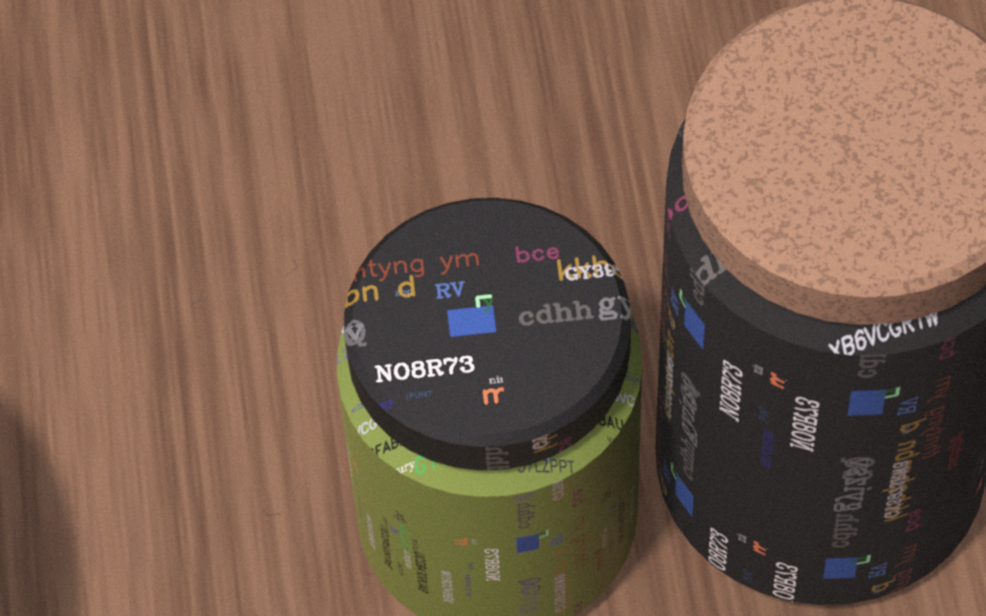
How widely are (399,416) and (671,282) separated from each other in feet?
0.212

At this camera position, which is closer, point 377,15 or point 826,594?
point 826,594

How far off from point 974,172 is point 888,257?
0.027m

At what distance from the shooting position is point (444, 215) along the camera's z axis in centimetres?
70.7

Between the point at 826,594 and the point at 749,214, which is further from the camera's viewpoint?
the point at 826,594

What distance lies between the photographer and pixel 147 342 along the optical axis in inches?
31.78

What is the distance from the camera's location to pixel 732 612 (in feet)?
2.514

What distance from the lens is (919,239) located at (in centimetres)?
64.6

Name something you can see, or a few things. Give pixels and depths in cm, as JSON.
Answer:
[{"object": "jar", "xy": [828, 301], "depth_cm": 64.6}]

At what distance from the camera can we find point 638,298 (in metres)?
0.810

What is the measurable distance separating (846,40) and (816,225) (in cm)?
4.6

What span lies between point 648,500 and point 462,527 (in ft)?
0.278

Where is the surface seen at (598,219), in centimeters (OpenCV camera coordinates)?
(2.7, -2.2, 82.2)

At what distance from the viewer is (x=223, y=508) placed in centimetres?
78.3

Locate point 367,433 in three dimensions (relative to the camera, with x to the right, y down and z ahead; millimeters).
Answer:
(-27, 27, 702)

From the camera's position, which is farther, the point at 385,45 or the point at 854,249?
the point at 385,45

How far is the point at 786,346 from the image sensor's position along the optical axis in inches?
25.99

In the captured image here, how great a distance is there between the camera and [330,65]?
33.37 inches
